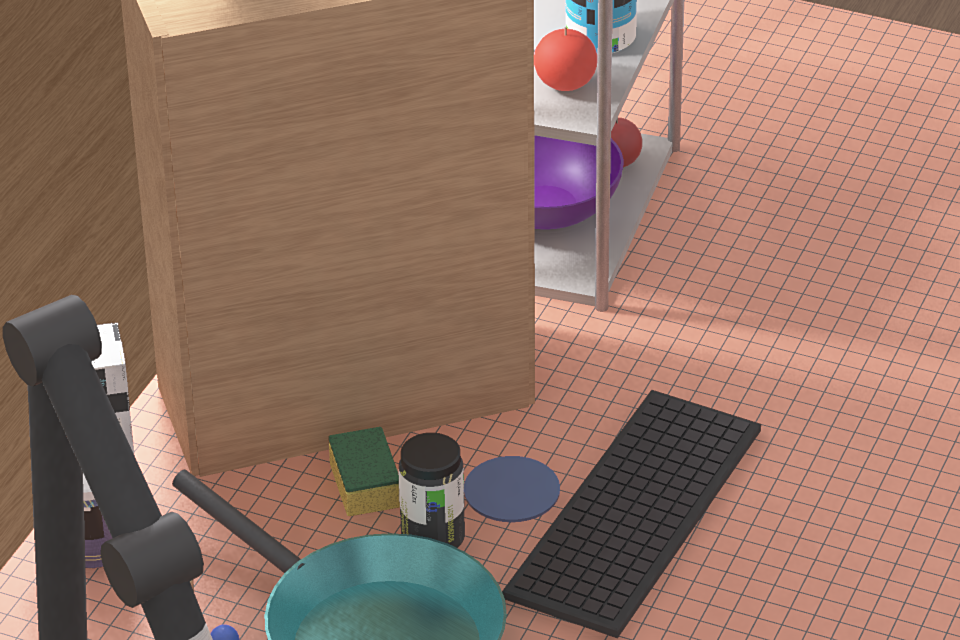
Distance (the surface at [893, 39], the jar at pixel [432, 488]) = 1.12 m
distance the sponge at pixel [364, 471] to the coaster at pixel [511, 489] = 0.16 m
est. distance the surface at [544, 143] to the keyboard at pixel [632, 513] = 0.62 m
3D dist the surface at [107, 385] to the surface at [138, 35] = 0.36 m
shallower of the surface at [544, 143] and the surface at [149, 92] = the surface at [149, 92]
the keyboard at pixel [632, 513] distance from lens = 3.41 m
